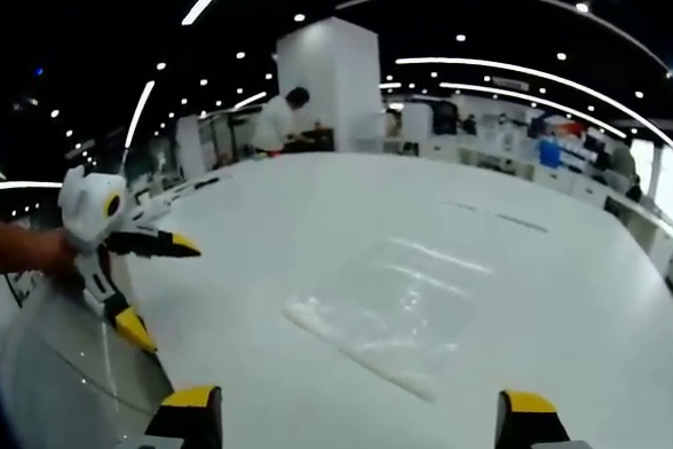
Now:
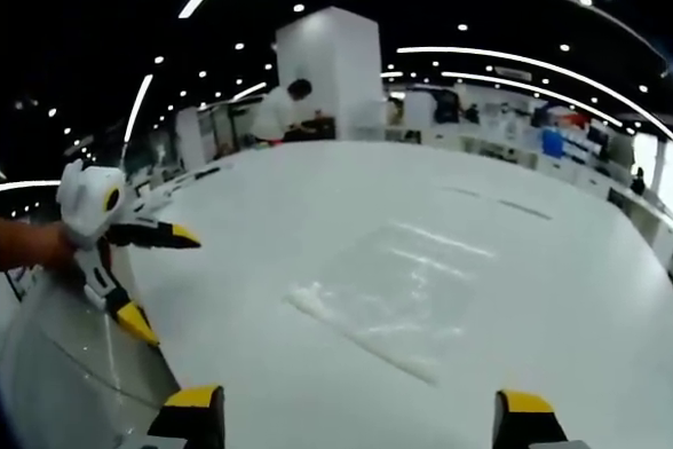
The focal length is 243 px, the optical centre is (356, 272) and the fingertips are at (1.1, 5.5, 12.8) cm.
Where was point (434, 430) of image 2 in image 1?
[430, 443]
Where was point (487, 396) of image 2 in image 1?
[485, 406]
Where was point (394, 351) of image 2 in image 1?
[389, 366]
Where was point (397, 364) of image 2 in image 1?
[393, 380]
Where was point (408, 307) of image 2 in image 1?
[403, 323]
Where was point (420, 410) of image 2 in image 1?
[416, 424]
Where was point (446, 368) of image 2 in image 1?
[442, 384]
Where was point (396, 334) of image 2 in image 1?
[392, 350]
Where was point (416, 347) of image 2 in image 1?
[411, 363]
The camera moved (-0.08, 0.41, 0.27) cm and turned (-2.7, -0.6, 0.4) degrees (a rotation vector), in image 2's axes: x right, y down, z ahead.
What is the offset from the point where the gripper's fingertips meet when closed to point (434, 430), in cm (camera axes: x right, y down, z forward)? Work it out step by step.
Match in image 1: (430, 443)
Lens distortion: too large to triangulate
Depth by eye ≈ 13.3 cm
Right of the camera ≈ 5.2 cm
Down from the camera ≈ 10.7 cm
From the fingertips = (right, down, depth) − fingertips = (5.2, 10.7, 13.3) − (1.1, 5.5, 12.8) = (4.1, 5.2, 0.5) cm
Between the fingers? no
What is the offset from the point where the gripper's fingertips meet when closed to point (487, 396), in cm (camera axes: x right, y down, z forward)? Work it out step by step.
Match in image 1: (485, 406)
Lens distortion: too large to triangulate
Depth by eye ≈ 14.6 cm
Right of the camera ≈ 9.8 cm
Down from the camera ≈ 9.4 cm
From the fingertips = (right, down, depth) − fingertips = (9.8, 9.4, 14.6) − (1.1, 5.5, 12.8) = (8.7, 3.9, 1.8) cm
Between the fingers? no
